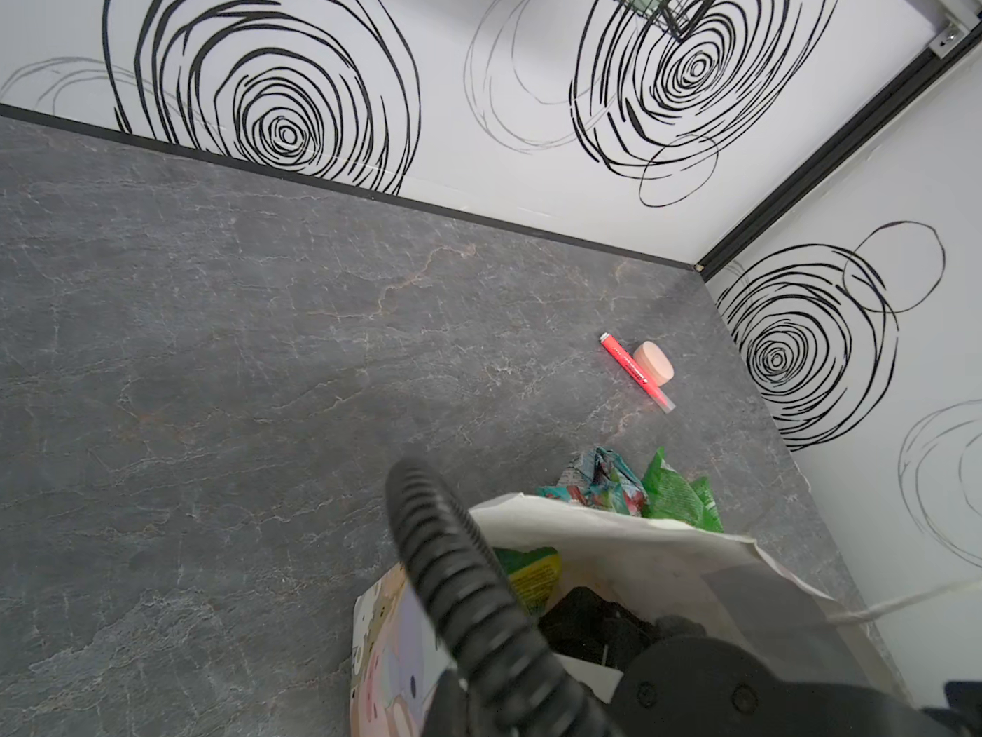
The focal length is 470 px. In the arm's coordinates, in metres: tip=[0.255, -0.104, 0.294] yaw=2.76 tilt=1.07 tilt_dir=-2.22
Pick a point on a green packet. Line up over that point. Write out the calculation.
Green packet: at (675, 498)
Going straight down, the gripper lands at: (286, 712)
Gap right in the picture ≈ 0.339 m
Gap up in the picture ≈ 0.177 m
Picture right, in the arm's axes = (cos(yaw), sin(yaw)) = (cos(2.76), sin(2.76)) = (-0.928, 0.372)
Picture up, in the arm's axes = (-sin(yaw), cos(yaw)) = (-0.372, -0.928)
Move = gap right * picture right + gap up * picture up = 0.339 * (-0.928, 0.372) + 0.177 * (-0.372, -0.928) = (-0.380, -0.038) m
Goal = tip + move = (0.255, -0.104) + (-0.380, -0.038) = (-0.125, -0.142) m
Length of the move = sqrt((-0.380)^2 + (-0.038)^2) = 0.382 m
Already lined up (within 0.02 m)? 0.382 >= 0.02, so no
